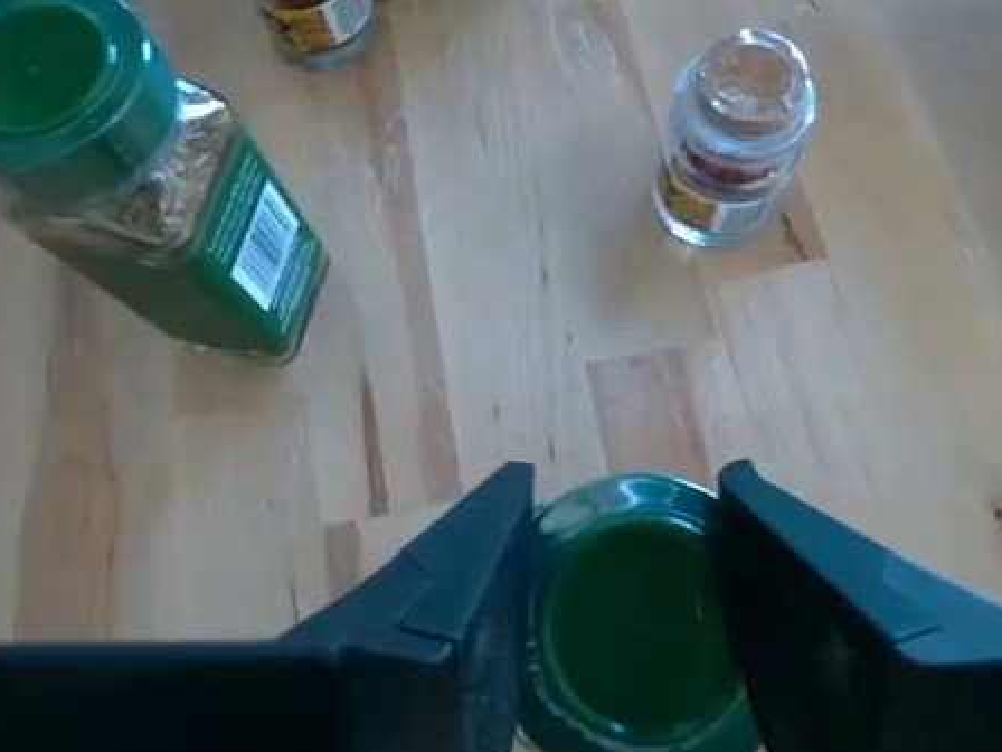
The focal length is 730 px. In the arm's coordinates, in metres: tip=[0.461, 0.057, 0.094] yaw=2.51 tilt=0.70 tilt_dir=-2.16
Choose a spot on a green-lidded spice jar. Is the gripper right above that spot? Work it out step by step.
Green-lidded spice jar: pixel (124, 160)
Where the gripper would land: (627, 490)
Offset right in the picture ≈ -0.098 m
Offset up in the picture ≈ 0.067 m
Picture right, in the arm's axes = (cos(yaw), sin(yaw)) = (cos(2.51), sin(2.51)) = (-0.807, 0.590)
Picture up, in the arm's axes = (-sin(yaw), cos(yaw)) = (-0.590, -0.807)
Move = offset right × picture right + offset up × picture up = -0.098 × (-0.807, 0.590) + 0.067 × (-0.590, -0.807) = (0.040, -0.112) m
Goal = tip + move = (0.461, 0.057) + (0.040, -0.112) = (0.501, -0.055) m
Length of the move = √(0.040² + (-0.112)²) = 0.119 m
Lined up (within 0.02 m)? 0.119 ≥ 0.02, so no
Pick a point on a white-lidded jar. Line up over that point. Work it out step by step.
White-lidded jar: pixel (745, 97)
Where the gripper would land: (627, 490)
Offset right in the picture ≈ 0.037 m
Offset up in the picture ≈ 0.111 m
Picture right, in the arm's axes = (cos(yaw), sin(yaw)) = (cos(2.51), sin(2.51)) = (-0.807, 0.590)
Picture up, in the arm's axes = (-sin(yaw), cos(yaw)) = (-0.590, -0.807)
Move = offset right × picture right + offset up × picture up = 0.037 × (-0.807, 0.590) + 0.111 × (-0.590, -0.807) = (-0.095, -0.068) m
Goal = tip + move = (0.461, 0.057) + (-0.095, -0.068) = (0.366, -0.011) m
Length of the move = √((-0.095)² + (-0.068)²) = 0.117 m
Lined up already (within 0.02 m)? 0.117 ≥ 0.02, so no
